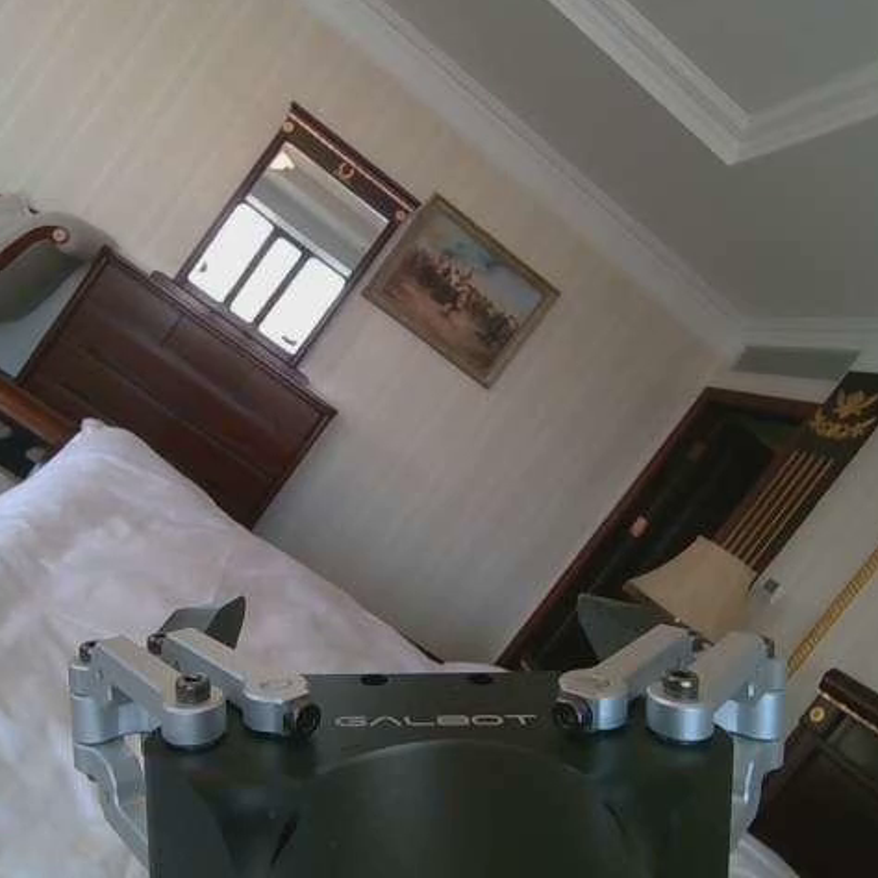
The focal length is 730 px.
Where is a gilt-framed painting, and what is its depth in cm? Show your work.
Position in the image: (451, 284)
Endpoints: (397, 241), (523, 338)
Apparent size = √((523 - 397)² + (338 - 241)²) = 159 px
Real size ≈ 78.2 cm
Depth = focal length · real size / apparent size = 730 · 78.2 / 159 = 359.0 cm
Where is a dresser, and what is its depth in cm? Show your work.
Position in the image: (137, 354)
Endpoints: (63, 312), (295, 465)
Apparent size = √((295 - 63)² + (465 - 312)²) = 278 px
Real size ≈ 110.7 cm
Depth = focal length · real size / apparent size = 730 · 110.7 / 278 = 290.7 cm
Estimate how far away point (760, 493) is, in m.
2.932
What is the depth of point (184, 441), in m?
3.028
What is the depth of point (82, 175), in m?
3.202
